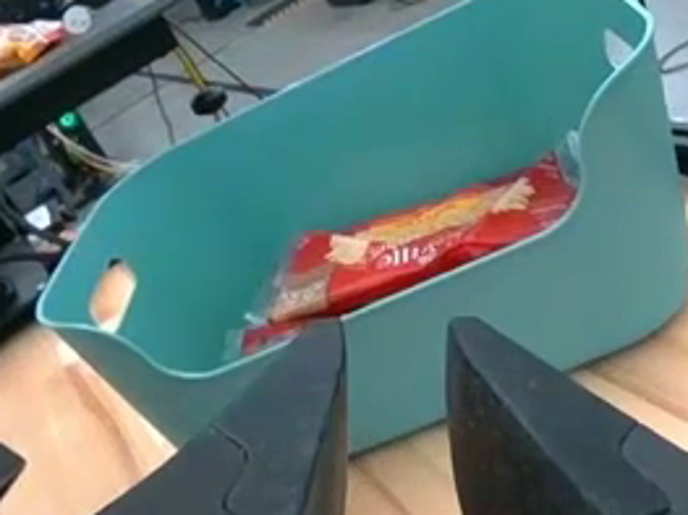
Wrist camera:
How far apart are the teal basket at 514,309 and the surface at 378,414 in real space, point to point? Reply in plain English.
I'd say 7cm.
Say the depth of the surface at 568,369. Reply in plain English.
Roughly 37cm.
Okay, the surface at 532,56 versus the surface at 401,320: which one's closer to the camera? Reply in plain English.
The surface at 401,320, by the look of it.
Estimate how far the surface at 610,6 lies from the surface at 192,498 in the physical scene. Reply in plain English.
I get 34cm.
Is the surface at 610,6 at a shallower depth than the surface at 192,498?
No.
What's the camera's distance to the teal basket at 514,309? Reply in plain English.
The teal basket at 514,309 sits about 34cm away.
